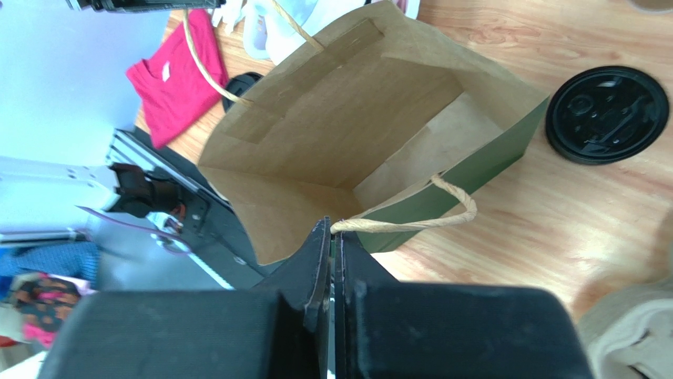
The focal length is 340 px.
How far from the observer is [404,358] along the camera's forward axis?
0.03 m

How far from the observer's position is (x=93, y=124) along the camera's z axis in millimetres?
816

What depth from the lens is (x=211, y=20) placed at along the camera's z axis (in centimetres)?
69.7

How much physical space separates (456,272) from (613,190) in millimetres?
192

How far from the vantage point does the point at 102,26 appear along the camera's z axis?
71.6cm

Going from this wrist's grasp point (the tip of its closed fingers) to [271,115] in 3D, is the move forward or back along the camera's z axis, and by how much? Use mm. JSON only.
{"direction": "forward", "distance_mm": 118}

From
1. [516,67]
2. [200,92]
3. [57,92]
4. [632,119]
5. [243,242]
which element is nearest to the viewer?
[632,119]

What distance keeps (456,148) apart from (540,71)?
0.435ft

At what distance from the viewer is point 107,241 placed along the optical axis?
2.752ft

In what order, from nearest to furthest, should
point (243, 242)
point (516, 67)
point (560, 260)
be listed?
1. point (560, 260)
2. point (516, 67)
3. point (243, 242)

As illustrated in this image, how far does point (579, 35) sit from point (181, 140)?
705 millimetres

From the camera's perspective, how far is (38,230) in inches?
32.18

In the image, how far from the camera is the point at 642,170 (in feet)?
1.15

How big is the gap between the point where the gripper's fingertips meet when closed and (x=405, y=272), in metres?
0.35

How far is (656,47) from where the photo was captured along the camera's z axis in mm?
352

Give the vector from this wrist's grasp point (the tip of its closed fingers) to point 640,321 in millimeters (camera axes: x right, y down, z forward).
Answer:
(247, 89, 119)

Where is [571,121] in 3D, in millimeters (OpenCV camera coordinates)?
(241, -67, 338)

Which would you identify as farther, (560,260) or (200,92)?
(200,92)

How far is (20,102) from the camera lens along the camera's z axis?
0.70 meters

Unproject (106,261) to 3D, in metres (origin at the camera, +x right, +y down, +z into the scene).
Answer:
(-0.560, 0.183, 0.835)

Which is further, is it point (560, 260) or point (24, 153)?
point (24, 153)

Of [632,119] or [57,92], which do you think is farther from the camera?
[57,92]

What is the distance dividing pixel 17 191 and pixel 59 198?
0.05 m

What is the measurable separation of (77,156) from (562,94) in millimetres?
997

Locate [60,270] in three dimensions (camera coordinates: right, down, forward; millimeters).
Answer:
(-663, 199, 817)

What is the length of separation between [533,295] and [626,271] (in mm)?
435

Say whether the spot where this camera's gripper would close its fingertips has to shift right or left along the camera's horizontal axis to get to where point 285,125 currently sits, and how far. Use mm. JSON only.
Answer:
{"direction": "left", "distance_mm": 39}
